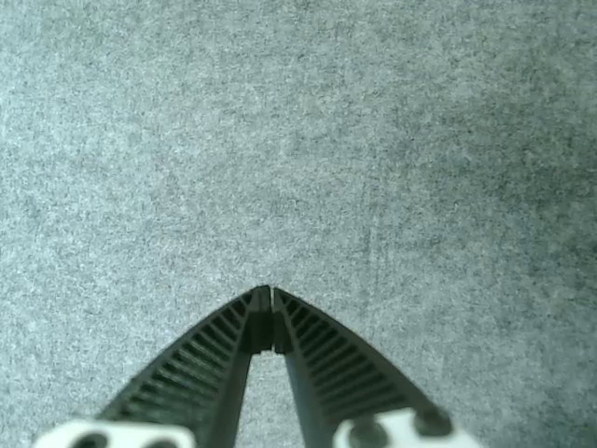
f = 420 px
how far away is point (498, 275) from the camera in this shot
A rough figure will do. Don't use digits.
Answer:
twenty-seven centimetres
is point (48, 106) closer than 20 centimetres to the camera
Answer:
nope
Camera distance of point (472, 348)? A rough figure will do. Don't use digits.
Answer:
twenty-seven centimetres
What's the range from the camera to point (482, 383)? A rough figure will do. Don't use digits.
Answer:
twenty-six centimetres
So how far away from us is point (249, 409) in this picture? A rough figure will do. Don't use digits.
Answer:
thirty centimetres
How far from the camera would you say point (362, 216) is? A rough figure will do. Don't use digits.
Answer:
twenty-nine centimetres
